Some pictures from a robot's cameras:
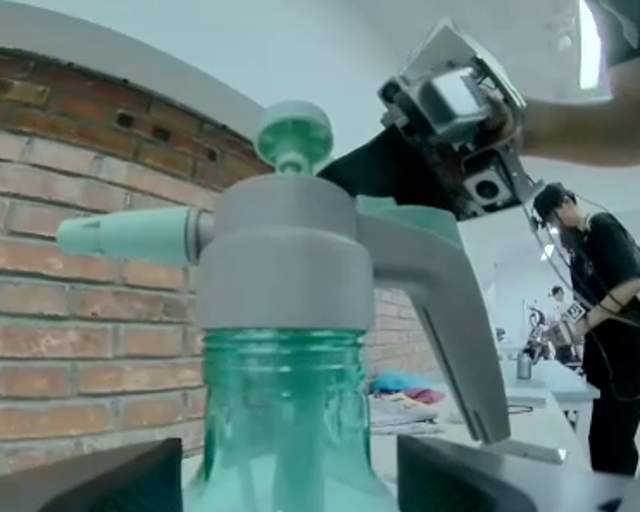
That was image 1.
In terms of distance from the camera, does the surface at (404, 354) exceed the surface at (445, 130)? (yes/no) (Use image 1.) Yes
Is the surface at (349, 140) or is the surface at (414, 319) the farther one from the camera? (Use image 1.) The surface at (414, 319)
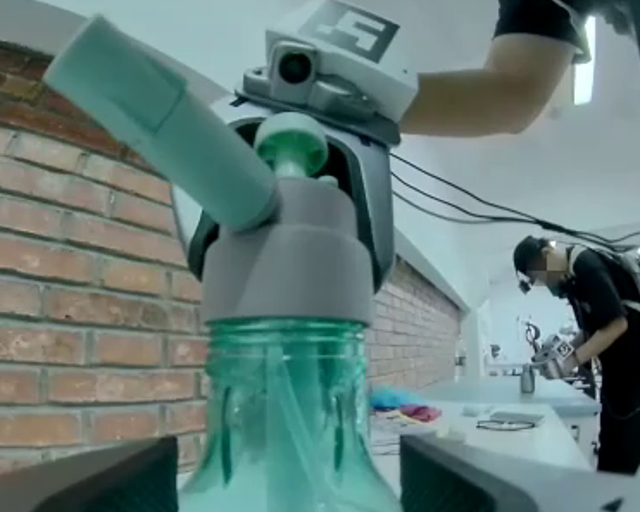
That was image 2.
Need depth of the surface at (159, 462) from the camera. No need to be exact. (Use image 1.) Around 49 millimeters
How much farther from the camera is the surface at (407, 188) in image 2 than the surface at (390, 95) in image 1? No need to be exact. 1005 millimeters
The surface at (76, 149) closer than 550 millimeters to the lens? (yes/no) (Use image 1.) Yes
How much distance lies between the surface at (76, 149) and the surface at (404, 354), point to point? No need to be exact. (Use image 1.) Around 1323 millimeters
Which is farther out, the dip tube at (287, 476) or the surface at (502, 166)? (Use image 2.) The surface at (502, 166)
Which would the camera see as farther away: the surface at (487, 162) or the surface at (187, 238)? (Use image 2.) The surface at (487, 162)
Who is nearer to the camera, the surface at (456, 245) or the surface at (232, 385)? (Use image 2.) The surface at (232, 385)
